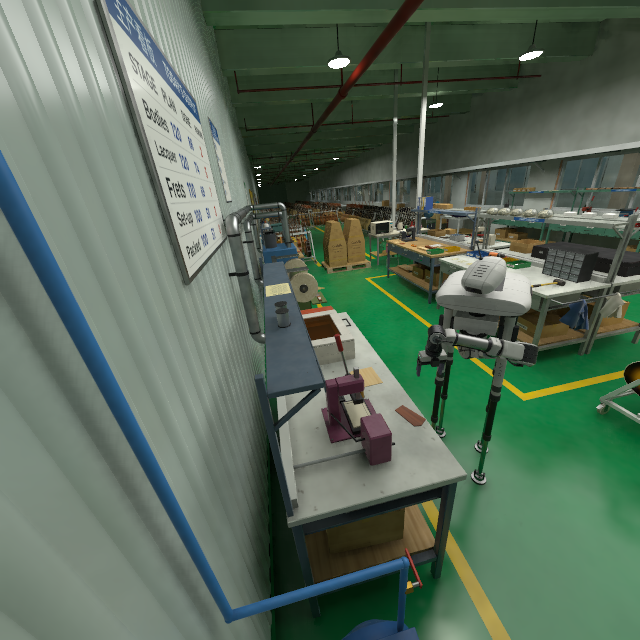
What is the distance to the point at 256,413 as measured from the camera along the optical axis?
77.96 inches

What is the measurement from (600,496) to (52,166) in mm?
2950

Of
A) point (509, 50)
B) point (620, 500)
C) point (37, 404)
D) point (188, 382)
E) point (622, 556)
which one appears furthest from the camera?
point (509, 50)

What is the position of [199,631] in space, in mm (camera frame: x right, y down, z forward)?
(-264, 683, 601)

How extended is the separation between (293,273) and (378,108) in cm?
816.3

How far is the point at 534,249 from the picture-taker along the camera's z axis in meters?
3.796

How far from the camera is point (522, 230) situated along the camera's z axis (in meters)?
7.913

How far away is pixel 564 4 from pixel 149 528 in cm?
664.1

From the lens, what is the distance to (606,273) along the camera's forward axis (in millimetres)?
3016

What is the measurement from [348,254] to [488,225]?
3.623 metres

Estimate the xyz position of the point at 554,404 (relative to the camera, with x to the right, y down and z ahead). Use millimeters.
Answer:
(2147, 774, 2508)

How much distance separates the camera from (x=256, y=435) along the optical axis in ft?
6.097

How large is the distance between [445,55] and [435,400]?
21.869 ft

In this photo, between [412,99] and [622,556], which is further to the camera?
[412,99]

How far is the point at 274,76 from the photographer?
6268mm

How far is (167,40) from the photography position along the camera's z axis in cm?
125.1

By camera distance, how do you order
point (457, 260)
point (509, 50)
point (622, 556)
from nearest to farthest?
1. point (622, 556)
2. point (457, 260)
3. point (509, 50)

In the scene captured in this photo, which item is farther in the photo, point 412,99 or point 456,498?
point 412,99

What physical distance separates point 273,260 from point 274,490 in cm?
253.0

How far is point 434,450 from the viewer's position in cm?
124.4

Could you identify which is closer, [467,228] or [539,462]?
[539,462]

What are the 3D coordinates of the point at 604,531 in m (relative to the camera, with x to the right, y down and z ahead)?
(1.672, 1.243, 1.610)

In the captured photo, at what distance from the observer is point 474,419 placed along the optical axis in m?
2.440
